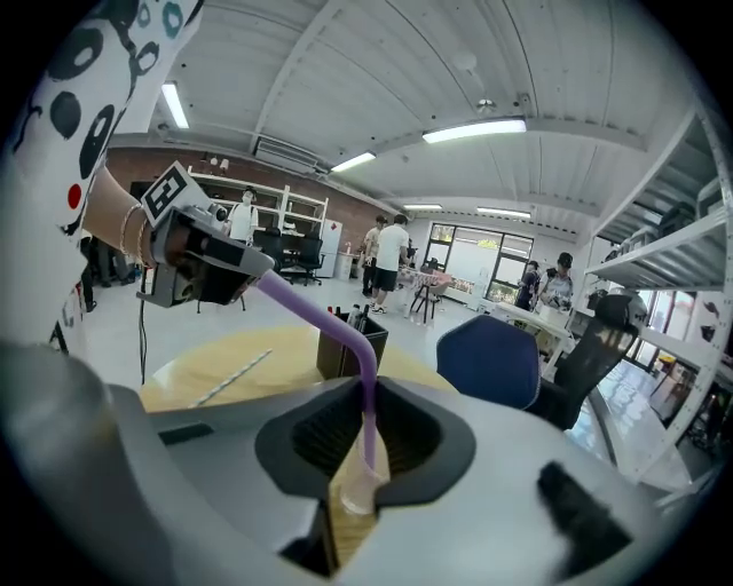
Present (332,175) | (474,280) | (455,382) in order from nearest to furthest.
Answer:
1. (455,382)
2. (332,175)
3. (474,280)

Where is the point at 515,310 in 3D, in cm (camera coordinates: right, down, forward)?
(157.1, 20.5, 154.1)

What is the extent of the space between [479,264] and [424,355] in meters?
4.307

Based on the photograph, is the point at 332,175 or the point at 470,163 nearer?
the point at 470,163

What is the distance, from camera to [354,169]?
382.9 centimetres

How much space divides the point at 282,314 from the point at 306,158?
334.7cm

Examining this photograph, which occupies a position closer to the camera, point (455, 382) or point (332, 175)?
point (455, 382)

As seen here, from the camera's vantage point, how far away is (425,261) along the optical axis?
5754mm

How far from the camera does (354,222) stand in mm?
5205

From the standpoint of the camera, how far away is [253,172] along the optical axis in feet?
10.270

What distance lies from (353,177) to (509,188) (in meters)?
3.813

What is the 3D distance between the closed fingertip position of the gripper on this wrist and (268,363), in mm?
306

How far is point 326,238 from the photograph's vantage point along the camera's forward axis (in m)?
4.373

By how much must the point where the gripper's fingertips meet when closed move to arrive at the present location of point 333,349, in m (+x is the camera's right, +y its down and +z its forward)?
(-0.054, 0.043, 0.168)

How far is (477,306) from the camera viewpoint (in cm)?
492.9

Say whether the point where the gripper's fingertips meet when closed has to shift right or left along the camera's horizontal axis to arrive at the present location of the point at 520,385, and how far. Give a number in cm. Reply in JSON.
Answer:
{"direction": "right", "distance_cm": 57.1}

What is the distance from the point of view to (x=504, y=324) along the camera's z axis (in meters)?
0.632

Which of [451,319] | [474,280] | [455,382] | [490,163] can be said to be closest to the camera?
[455,382]

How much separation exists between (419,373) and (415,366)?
30 mm

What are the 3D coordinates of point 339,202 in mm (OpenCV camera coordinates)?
(-905, -2637, 4700)

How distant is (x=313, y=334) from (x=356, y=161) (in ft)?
11.159

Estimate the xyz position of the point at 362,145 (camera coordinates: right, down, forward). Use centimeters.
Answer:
(-15.3, -280.2, 273.8)

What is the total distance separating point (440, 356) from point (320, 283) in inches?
140.54

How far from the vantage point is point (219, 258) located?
14.6 cm

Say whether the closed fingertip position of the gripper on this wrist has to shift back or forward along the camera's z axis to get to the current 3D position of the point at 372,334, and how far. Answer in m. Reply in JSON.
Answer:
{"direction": "forward", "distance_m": 0.170}

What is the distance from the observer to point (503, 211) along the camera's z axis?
3.091 metres

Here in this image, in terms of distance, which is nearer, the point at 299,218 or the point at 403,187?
the point at 299,218
